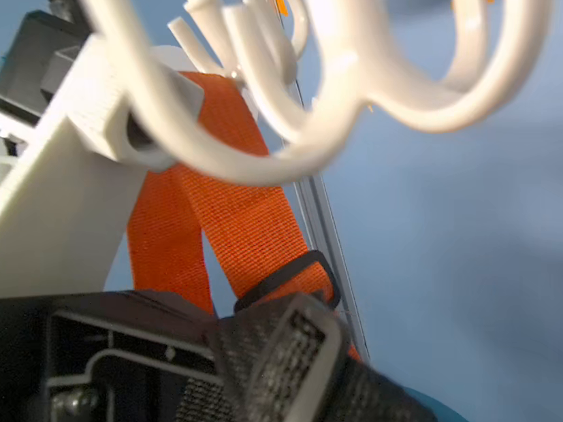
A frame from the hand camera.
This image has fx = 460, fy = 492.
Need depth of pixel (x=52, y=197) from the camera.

about 15.8 cm

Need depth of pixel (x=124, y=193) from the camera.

about 17.9 cm

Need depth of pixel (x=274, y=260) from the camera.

about 20.3 cm

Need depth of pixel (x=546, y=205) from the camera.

about 35.8 cm

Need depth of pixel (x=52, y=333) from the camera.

about 13.9 cm

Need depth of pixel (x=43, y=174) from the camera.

about 15.3 cm

